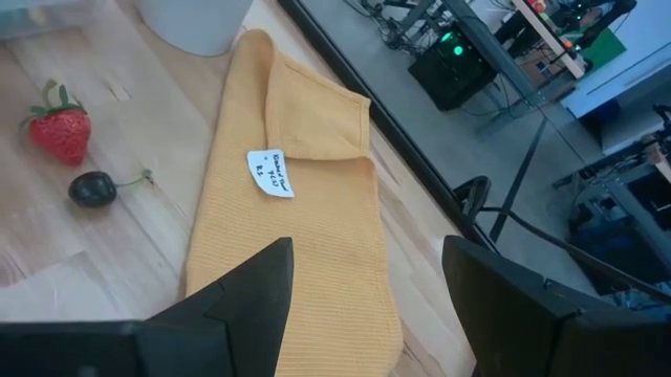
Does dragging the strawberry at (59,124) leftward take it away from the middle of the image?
yes
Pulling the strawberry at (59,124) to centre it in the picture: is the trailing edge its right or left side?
left
